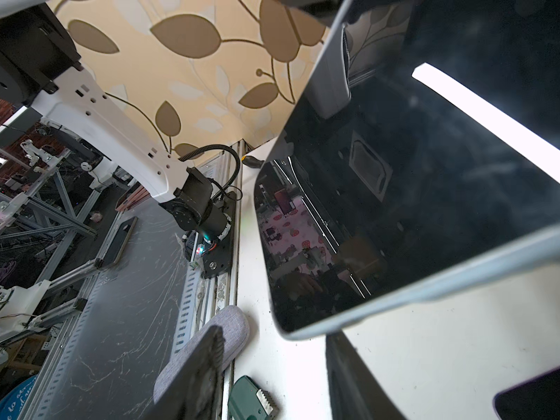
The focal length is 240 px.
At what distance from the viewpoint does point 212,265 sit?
0.461 m

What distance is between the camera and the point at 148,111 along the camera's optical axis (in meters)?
0.635

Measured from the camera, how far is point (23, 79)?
0.246m

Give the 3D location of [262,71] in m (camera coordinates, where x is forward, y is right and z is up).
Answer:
(0.588, -0.044, 0.330)

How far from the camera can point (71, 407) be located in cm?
45.0

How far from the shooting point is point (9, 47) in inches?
9.14

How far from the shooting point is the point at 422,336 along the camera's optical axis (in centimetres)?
25.9

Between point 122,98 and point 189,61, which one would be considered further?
point 122,98

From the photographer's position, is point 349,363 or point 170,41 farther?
point 170,41

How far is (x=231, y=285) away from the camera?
0.420m

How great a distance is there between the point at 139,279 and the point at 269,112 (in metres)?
0.533

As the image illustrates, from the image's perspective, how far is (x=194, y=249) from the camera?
0.493 metres

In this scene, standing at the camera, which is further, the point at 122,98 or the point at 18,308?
the point at 18,308

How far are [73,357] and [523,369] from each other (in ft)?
2.562

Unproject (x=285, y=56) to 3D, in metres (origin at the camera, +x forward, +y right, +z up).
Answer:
(0.569, 0.012, 0.353)

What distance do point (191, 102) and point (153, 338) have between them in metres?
0.535

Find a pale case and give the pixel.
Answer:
(473, 270)

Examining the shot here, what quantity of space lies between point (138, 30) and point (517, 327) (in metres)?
0.776
